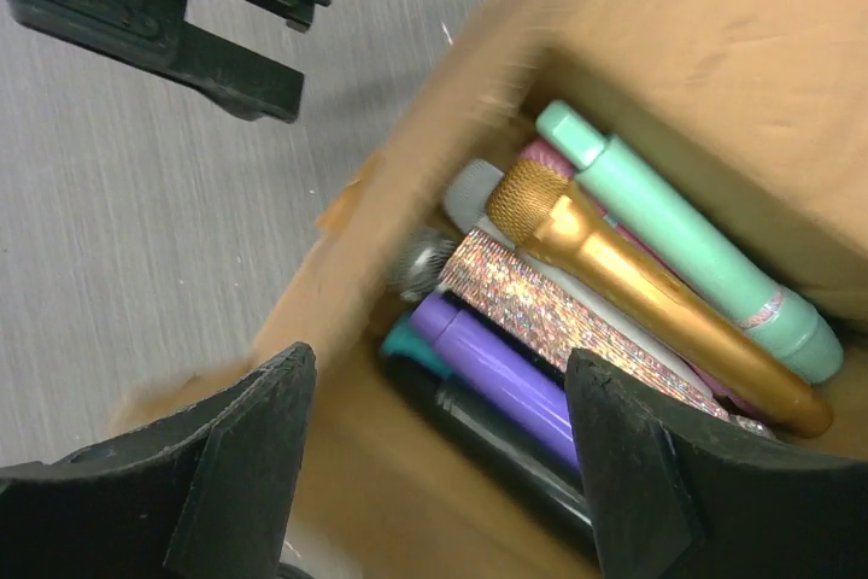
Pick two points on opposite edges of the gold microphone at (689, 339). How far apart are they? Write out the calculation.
Actual span ~ 19.4 cm
Edge pixels: (503, 179), (801, 435)
Span in pixels = sqrt((801 - 503)**2 + (435 - 179)**2) = 393 px
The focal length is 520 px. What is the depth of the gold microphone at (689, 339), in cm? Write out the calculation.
Distance from the camera = focal length * actual span / span in pixels = 520 * 19.4 / 393 = 25.7 cm
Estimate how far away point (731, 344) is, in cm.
25.2
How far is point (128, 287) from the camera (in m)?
0.486
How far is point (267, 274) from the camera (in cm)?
45.1
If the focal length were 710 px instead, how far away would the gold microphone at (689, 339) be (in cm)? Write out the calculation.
Distance from the camera = focal length * actual span / span in pixels = 710 * 19.4 / 393 = 35.0 cm
